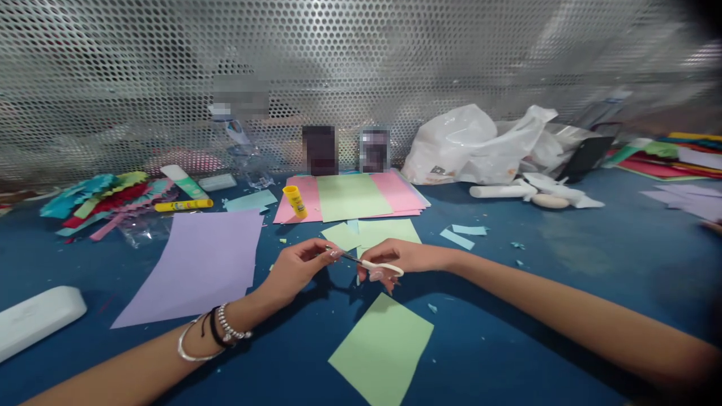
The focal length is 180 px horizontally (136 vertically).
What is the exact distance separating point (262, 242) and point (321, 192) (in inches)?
8.06

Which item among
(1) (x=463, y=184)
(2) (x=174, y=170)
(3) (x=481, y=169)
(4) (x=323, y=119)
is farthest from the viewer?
(4) (x=323, y=119)

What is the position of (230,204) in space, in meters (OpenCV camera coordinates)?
(-0.306, 0.004, 0.390)

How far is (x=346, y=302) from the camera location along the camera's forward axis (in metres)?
0.234

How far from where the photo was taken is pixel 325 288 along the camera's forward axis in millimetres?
248

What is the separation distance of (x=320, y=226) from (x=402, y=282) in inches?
7.32

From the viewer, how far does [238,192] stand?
428mm

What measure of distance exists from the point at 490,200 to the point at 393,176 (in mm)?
240

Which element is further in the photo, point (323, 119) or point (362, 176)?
point (323, 119)

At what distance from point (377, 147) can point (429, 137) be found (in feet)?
0.477

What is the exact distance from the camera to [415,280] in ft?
0.827

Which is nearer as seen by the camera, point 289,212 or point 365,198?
point 289,212

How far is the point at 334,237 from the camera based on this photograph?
1.060 feet

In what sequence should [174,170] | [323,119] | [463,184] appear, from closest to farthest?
[174,170], [463,184], [323,119]

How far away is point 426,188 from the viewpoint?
0.472 m

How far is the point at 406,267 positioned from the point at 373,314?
92 millimetres

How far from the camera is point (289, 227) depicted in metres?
0.339

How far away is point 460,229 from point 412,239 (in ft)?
0.340

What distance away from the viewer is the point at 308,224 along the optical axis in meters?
0.348

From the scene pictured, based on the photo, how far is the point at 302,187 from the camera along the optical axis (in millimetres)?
451

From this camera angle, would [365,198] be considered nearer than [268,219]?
No

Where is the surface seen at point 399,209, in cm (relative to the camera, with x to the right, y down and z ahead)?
(8.1, 1.8, 39.1)

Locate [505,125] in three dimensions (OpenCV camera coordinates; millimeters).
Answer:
(391, -283, 517)
